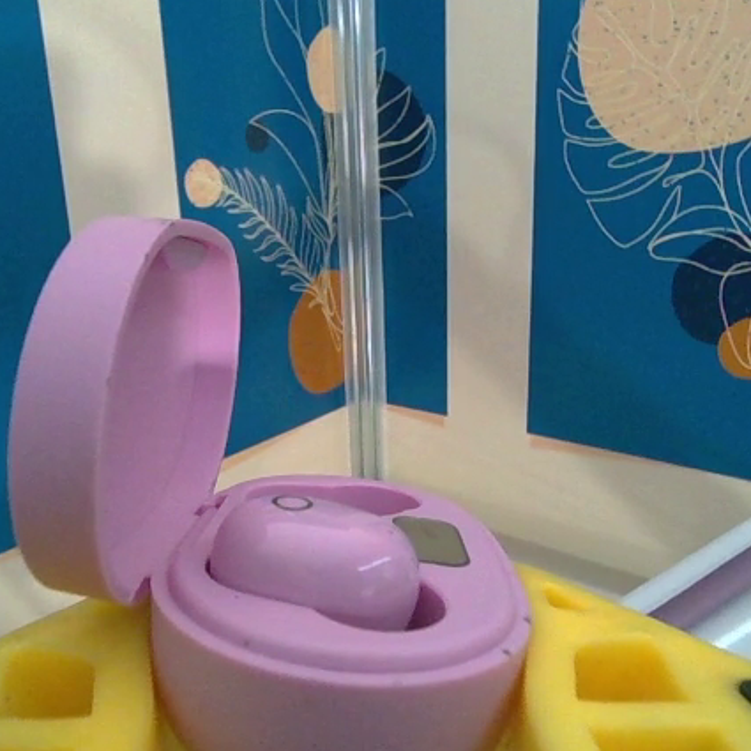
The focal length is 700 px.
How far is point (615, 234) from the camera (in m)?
0.720
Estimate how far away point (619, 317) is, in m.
0.734
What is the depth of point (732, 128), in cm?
63.2
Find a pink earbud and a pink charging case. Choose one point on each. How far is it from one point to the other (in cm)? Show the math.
Pink earbud: at (336, 559), depth ≈ 6.4 cm
Pink charging case: at (273, 690), depth ≈ 5.6 cm
Offset across the image ≈ 1.0 cm
Depth offset = 6.4 - 5.6 = 0.8 cm
Distance = √(offset across the image² + depth offset²) = √(1.0² + 0.8²) = 1.3 cm
